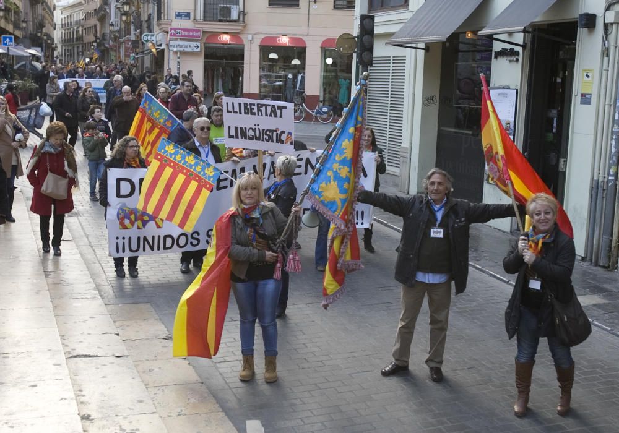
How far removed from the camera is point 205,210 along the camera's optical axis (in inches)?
383

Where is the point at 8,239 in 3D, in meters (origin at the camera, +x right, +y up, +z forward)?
(-4.09, -0.32, 10.95)

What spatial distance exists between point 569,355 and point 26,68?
43602 mm

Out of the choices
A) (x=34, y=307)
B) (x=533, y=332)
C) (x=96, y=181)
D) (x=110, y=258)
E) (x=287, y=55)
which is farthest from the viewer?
(x=287, y=55)

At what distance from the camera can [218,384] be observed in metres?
6.41

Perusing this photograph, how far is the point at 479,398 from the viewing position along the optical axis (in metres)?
6.23

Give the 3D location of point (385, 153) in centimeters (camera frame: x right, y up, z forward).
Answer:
(177, 145, 1862)

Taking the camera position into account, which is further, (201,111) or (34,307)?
(201,111)

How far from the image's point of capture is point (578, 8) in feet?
36.7

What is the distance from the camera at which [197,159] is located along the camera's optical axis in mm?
8922

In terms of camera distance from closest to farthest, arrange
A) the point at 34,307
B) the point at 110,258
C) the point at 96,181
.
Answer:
the point at 34,307 → the point at 110,258 → the point at 96,181

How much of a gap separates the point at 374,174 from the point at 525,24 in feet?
9.65

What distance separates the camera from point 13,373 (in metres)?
6.11

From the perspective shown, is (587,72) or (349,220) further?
(587,72)

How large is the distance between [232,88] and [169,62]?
3.83 m

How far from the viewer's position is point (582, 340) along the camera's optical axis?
5691 millimetres

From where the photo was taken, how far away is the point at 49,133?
10.2 meters

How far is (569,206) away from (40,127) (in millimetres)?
13784

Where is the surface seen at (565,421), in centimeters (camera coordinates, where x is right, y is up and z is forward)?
(185, -148, 581)

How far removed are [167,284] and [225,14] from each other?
32005 mm

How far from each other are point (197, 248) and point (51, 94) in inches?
717

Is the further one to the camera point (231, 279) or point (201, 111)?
point (201, 111)

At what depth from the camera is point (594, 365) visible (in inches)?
278
